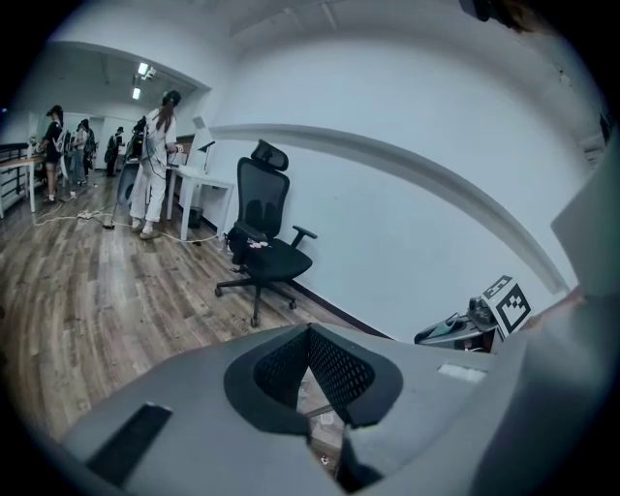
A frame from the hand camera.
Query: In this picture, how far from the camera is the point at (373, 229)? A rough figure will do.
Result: approx. 44 inches
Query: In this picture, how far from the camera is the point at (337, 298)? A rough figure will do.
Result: approx. 53 inches
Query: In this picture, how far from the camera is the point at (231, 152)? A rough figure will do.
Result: approx. 65 inches
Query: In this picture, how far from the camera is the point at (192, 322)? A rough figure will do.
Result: approx. 29 inches
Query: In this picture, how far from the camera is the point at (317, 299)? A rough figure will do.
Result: approx. 56 inches
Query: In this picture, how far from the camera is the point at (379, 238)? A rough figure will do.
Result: approx. 43 inches
